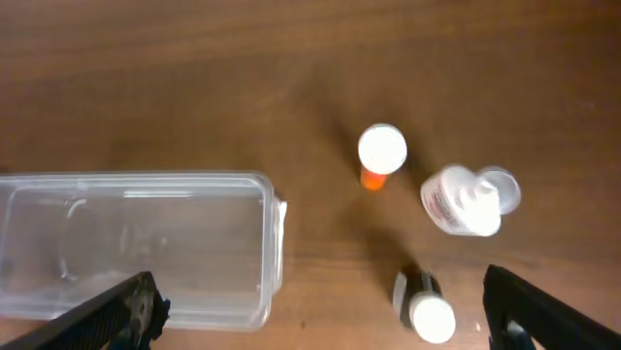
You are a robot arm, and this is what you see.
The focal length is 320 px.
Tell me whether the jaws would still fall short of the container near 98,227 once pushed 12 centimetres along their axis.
Yes
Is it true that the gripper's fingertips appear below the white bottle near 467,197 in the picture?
Yes
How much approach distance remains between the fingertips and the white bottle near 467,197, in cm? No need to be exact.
Roughly 13 centimetres
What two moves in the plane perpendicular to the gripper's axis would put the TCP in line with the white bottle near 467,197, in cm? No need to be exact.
Right 12 centimetres / down 4 centimetres
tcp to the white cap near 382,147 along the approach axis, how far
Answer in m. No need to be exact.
Roughly 0.14 metres
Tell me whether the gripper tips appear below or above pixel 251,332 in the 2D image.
Above
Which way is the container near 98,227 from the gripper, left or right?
Left
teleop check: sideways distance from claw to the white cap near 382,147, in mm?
Right 53 millimetres
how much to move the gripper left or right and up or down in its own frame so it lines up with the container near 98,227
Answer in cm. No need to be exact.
Left 27 centimetres / down 16 centimetres
